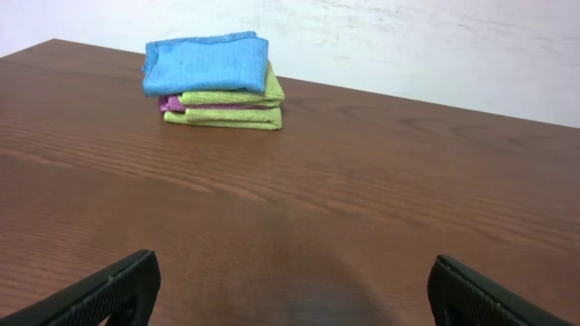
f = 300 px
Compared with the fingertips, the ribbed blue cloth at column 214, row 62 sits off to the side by 11 centimetres to the left.
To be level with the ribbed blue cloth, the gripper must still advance 35 centimetres.
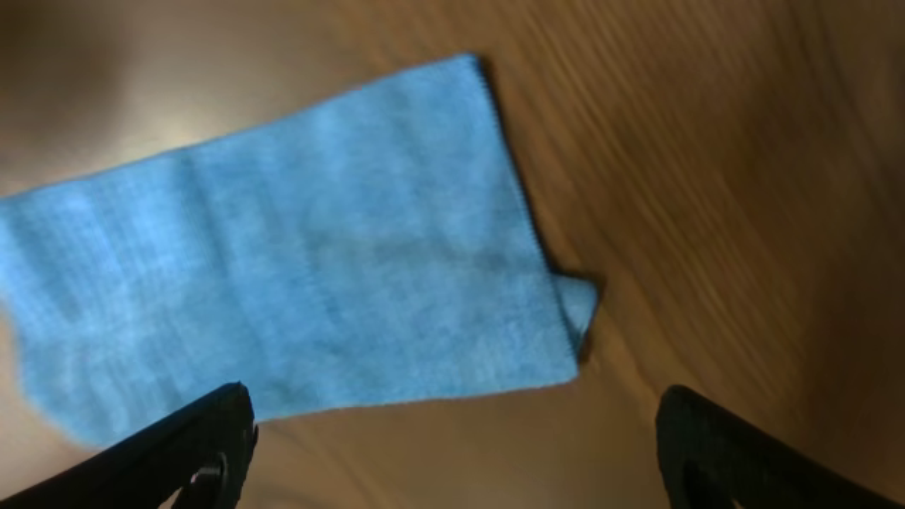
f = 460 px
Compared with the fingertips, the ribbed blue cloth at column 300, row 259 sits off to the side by 9 centimetres to the left.
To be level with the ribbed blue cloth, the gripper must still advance 17 centimetres.
